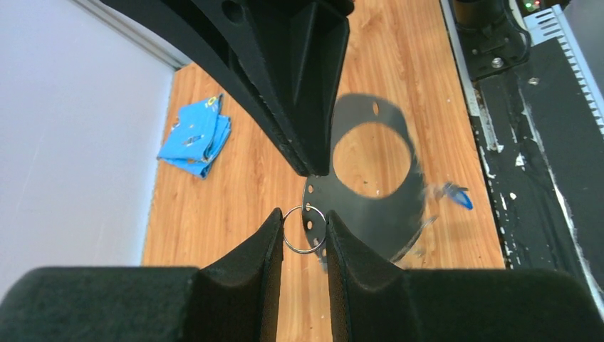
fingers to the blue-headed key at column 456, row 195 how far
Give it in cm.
30.8 centimeters
